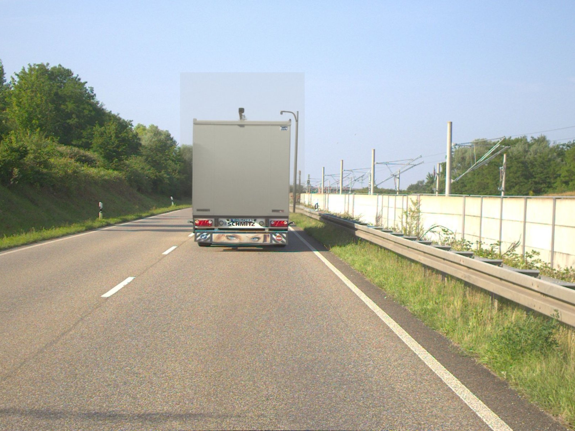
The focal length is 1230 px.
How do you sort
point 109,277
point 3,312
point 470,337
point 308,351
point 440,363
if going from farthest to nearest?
1. point 109,277
2. point 3,312
3. point 470,337
4. point 308,351
5. point 440,363

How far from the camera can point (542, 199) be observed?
51.3 meters

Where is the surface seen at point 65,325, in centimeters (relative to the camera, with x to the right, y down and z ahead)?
(-245, 120, 1355)

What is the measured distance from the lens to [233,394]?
916 centimetres

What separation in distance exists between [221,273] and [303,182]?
8.17 meters

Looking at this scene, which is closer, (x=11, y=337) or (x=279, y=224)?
(x=11, y=337)

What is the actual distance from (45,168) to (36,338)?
4687 centimetres

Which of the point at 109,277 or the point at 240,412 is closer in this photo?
the point at 240,412

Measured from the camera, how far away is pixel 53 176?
6303 cm

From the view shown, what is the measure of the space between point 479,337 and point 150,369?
3560 mm

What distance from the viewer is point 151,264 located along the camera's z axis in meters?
24.0

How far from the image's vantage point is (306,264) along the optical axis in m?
24.9

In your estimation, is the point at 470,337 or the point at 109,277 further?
the point at 109,277

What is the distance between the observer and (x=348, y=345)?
12.1 m

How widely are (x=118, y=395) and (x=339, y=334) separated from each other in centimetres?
430

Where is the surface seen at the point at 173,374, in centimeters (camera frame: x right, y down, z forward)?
(-94, 130, 1011)

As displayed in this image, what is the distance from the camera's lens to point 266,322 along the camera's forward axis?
14071 mm

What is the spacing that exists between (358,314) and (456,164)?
59635 mm

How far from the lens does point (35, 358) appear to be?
10915 mm

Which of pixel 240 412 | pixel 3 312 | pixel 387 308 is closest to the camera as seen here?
pixel 240 412

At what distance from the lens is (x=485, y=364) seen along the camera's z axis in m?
10.7

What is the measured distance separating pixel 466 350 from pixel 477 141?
6443 centimetres

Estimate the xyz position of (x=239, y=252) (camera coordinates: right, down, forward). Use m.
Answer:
(-1.13, 0.87, 28.90)
